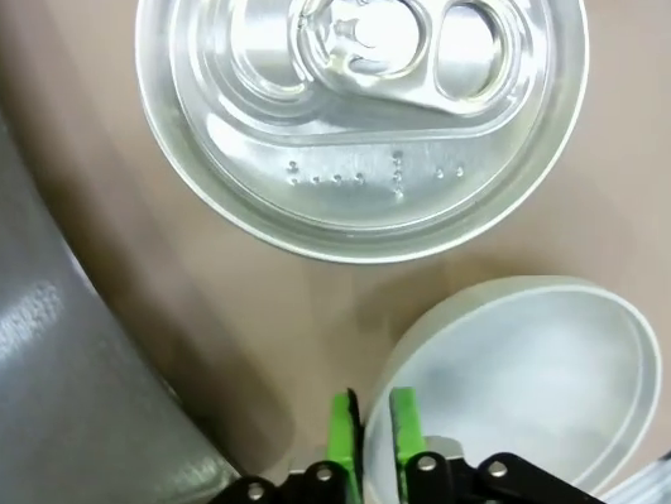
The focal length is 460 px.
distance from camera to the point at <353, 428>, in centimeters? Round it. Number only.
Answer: 12
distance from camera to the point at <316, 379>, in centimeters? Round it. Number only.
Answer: 18
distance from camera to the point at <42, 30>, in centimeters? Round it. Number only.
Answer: 14
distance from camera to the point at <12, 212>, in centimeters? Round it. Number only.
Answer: 16
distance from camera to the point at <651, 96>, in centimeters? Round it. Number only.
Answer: 15
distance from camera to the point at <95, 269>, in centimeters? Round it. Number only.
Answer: 17
